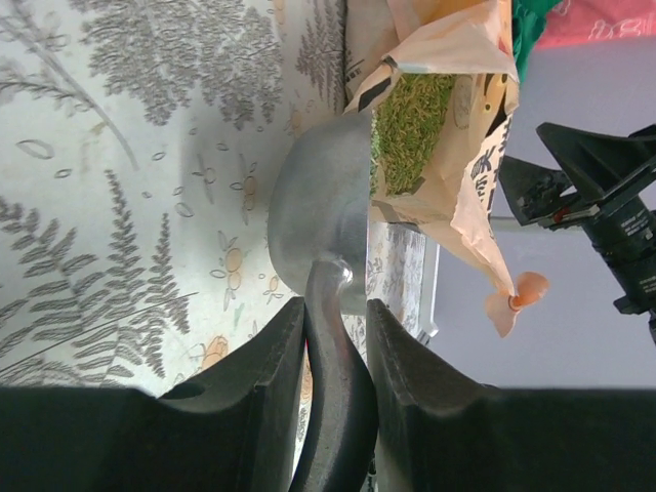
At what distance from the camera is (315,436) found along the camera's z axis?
97 millimetres

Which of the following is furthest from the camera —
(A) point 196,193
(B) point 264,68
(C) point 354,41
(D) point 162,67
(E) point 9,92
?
(C) point 354,41

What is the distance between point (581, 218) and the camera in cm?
39.8

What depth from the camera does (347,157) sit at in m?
0.162

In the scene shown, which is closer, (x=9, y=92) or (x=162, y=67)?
(x=9, y=92)

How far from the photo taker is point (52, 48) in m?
0.118

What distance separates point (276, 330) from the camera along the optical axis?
0.362ft

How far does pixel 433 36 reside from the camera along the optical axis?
240 millimetres

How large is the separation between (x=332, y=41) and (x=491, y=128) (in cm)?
11.8

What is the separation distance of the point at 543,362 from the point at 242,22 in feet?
2.536

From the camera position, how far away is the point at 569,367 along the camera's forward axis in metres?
0.748

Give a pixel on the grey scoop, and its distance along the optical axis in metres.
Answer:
(322, 220), 0.160 metres

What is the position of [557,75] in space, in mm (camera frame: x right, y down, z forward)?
(382, -285, 718)

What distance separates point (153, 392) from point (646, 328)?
2.615 ft

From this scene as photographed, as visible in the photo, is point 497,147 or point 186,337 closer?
point 186,337

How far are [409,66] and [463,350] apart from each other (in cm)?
70.4

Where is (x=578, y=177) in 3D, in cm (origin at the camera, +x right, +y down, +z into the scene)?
(21.1, -5.8, 36.2)

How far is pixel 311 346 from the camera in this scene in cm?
12.2
